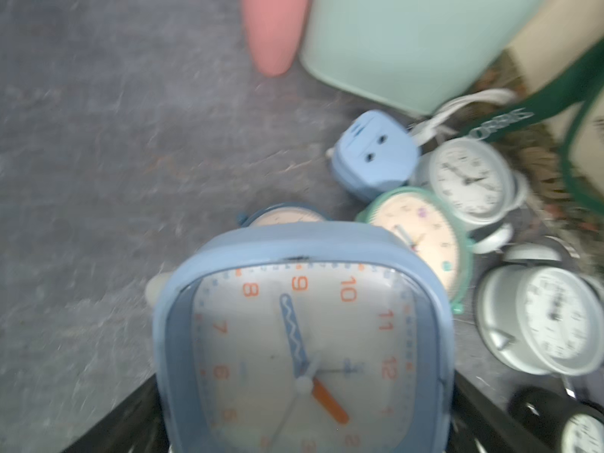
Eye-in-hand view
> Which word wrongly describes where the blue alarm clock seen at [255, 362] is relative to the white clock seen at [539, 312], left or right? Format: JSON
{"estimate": "right"}
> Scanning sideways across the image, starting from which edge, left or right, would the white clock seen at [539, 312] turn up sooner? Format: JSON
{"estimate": "right"}
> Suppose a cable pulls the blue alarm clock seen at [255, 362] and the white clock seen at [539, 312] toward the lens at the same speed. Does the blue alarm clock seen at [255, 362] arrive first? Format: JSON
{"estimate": "yes"}
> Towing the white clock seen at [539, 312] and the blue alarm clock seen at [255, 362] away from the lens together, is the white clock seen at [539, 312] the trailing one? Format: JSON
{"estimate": "no"}
